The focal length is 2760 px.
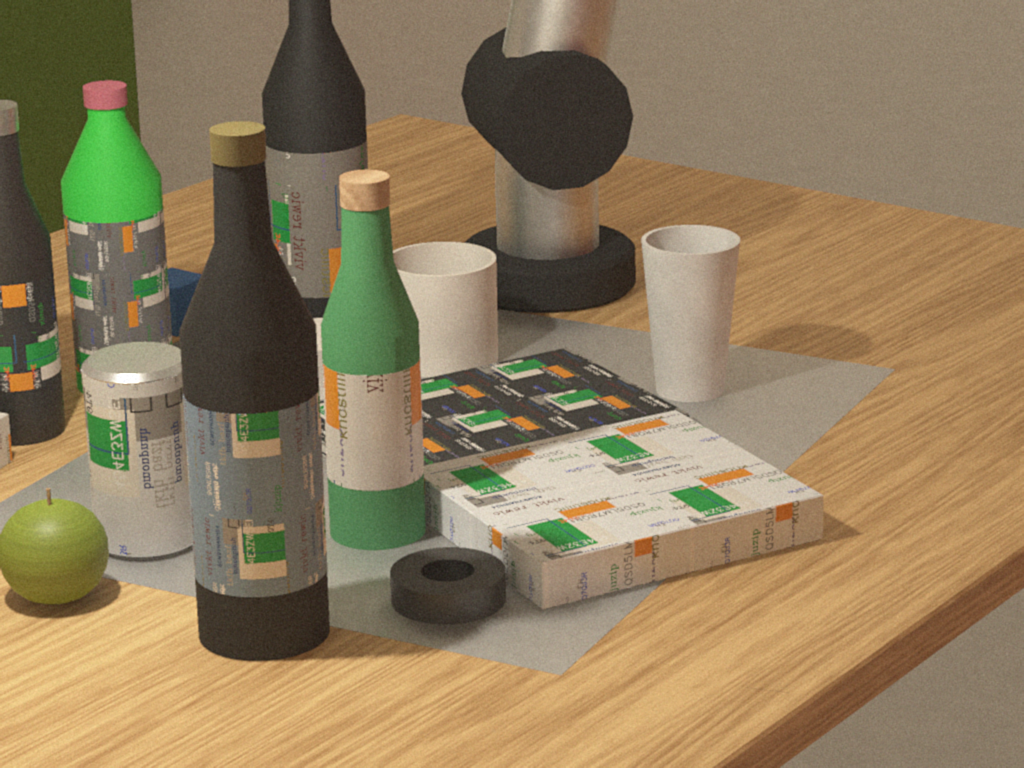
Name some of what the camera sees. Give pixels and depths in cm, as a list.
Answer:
- bottle (253, 427): 151.4 cm

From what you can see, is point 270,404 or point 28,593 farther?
point 28,593

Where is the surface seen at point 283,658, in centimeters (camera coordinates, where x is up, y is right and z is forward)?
(-15.6, -13.0, 156.6)

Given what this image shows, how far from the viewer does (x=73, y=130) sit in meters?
3.83

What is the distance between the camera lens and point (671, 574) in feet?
5.45

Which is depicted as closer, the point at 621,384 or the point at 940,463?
the point at 940,463

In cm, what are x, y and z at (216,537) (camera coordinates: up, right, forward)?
(-8.6, -16.5, 154.4)

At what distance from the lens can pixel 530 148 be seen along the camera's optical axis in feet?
6.82

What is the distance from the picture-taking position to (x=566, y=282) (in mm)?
2110

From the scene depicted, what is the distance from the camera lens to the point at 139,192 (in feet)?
6.29

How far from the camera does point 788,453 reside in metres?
1.84

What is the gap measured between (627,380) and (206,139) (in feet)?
10.52

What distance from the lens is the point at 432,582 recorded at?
1.61 metres

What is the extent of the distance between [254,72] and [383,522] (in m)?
3.92

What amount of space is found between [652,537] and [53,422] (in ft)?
1.55

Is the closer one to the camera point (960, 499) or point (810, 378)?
point (960, 499)

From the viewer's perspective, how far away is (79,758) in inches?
57.49

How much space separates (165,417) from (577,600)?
27.3 centimetres
